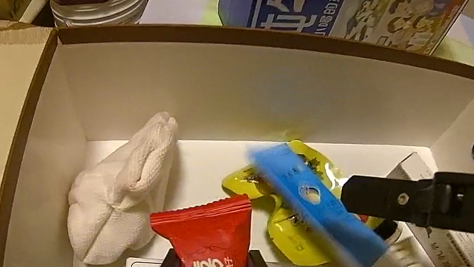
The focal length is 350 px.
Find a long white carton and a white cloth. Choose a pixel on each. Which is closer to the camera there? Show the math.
Long white carton: at (456, 245), depth ≈ 23.0 cm
White cloth: at (126, 197), depth ≈ 19.5 cm
Compare the depths: 19.5 < 23.0
Closer: white cloth
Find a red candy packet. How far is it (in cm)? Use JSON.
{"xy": [207, 250], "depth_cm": 14.7}
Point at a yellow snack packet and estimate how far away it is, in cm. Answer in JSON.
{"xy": [291, 245], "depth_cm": 23.1}
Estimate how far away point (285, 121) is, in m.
0.28
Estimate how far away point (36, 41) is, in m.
0.73
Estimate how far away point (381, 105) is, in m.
0.26
